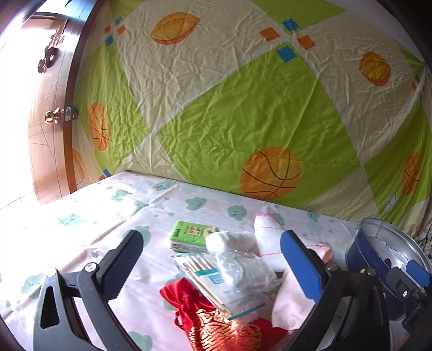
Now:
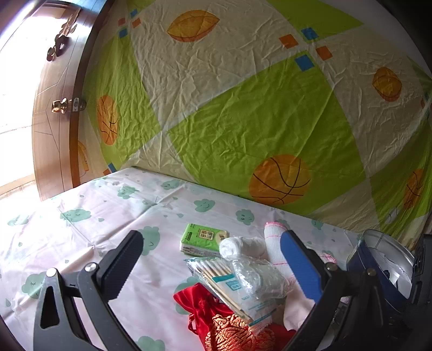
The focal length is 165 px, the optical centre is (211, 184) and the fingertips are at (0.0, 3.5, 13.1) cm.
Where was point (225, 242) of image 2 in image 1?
[211, 236]
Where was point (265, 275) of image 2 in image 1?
[249, 268]
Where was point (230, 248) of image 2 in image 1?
[216, 242]
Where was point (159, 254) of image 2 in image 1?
[149, 252]
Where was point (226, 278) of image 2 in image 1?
[210, 272]
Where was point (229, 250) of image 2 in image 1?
[215, 245]
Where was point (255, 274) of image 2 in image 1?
[237, 267]
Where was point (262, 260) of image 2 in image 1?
[249, 253]
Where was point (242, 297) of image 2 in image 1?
[224, 291]
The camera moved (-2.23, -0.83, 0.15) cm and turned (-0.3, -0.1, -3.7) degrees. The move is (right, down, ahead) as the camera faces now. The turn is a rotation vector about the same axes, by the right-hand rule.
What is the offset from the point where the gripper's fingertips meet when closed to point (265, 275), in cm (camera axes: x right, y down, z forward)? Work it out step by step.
Match in image 1: (249, 268)
Lens distortion: too large to triangulate
Depth by eye ~ 14.7 cm
Right of the camera ~ 5.7 cm
Down from the camera ~ 9.5 cm
Offset = (right, down, depth) - fingertips = (5.7, 9.5, 14.7) - (0.0, 3.5, 13.1) = (5.7, 6.0, 1.6) cm
Between the fingers? no
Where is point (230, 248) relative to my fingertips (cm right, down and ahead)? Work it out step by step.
Match in image 1: (216, 242)
Lens distortion: too large to triangulate
Depth by eye ~ 19.5 cm
Right of the camera ~ 2.4 cm
Down from the camera ~ 8.0 cm
Offset = (right, down, depth) - fingertips = (2.4, 8.0, 19.5) - (0.0, 3.5, 13.1) = (2.4, 4.5, 6.4) cm
Between the fingers? no
